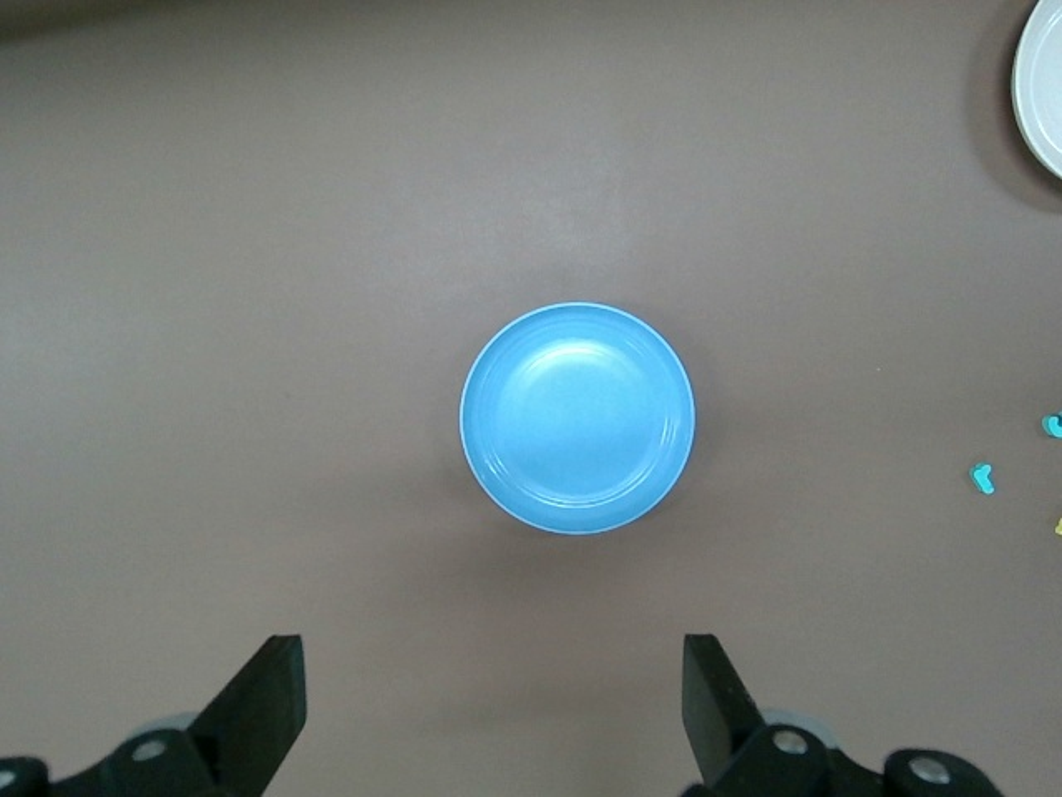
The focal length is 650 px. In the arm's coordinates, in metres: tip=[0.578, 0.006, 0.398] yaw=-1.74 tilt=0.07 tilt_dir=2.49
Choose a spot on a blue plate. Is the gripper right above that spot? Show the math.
Blue plate: pixel (576, 402)
Going straight down, the gripper lands at: (540, 406)
Gap right in the picture ≈ 0.031 m
Gap up in the picture ≈ 0.002 m
Picture right, in the arm's axes = (cos(yaw), sin(yaw)) = (cos(-1.74), sin(-1.74)) = (-0.168, -0.986)
Picture up, in the arm's axes = (-sin(yaw), cos(yaw)) = (0.986, -0.168)
Move = gap right × picture right + gap up × picture up = 0.031 × (-0.168, -0.986) + 0.002 × (0.986, -0.168) = (-0.003, -0.031) m
New position = tip + move = (0.578, 0.006) + (-0.003, -0.031) = (0.575, -0.025) m
Length of the move = √((-0.003)² + (-0.031)²) = 0.031 m
Lined up (within 0.02 m)? 0.031 ≥ 0.02, so no
